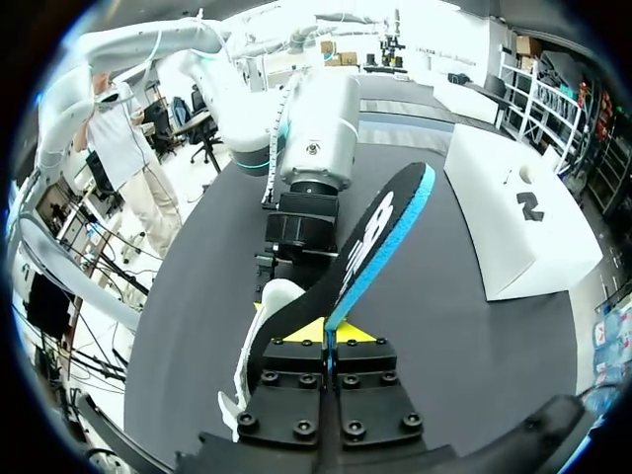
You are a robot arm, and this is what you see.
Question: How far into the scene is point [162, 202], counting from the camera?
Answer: 1.034m.

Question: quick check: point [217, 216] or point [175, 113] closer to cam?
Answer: Point [217, 216].

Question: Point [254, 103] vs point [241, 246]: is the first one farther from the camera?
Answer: Nope.

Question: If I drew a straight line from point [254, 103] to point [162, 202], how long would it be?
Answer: 1.296m.

